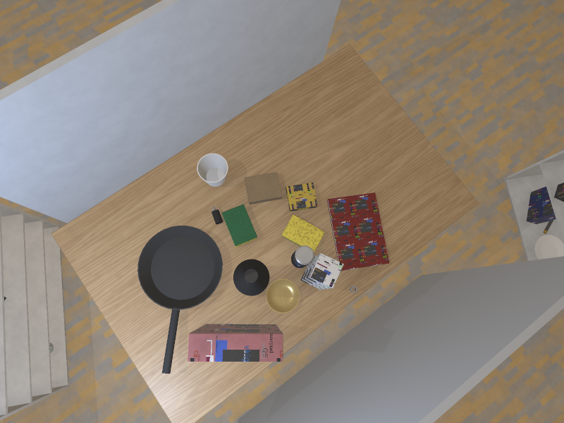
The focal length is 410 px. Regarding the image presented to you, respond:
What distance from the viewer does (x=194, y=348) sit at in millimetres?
872

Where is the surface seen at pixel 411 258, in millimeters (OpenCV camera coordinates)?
(680, 246, 2144)

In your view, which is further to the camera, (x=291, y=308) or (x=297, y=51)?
(x=297, y=51)

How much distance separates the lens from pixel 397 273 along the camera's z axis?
2.124m

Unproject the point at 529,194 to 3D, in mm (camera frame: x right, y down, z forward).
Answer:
(1363, -95, 2250)

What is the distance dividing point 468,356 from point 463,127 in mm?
1676

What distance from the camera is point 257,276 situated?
35.93 inches

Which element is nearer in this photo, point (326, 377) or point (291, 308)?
point (291, 308)

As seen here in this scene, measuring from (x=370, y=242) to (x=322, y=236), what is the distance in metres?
0.150

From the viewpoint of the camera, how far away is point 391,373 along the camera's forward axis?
1205mm

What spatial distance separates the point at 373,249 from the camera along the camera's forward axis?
1.243 meters

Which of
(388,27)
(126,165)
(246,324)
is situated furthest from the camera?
(388,27)

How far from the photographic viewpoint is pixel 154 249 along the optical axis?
120.4 centimetres

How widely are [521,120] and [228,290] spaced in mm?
2061

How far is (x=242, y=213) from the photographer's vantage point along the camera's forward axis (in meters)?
1.220

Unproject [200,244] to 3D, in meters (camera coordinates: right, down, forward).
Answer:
(-0.244, 0.100, 1.224)

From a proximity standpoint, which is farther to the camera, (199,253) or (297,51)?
(297,51)

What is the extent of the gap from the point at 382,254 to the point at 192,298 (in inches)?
22.96

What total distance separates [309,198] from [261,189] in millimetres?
147

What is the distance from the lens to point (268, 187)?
4.083 ft

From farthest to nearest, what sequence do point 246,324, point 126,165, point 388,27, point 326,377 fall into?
point 388,27, point 326,377, point 126,165, point 246,324

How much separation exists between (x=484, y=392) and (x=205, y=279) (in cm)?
164.1

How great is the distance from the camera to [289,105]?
4.396 feet
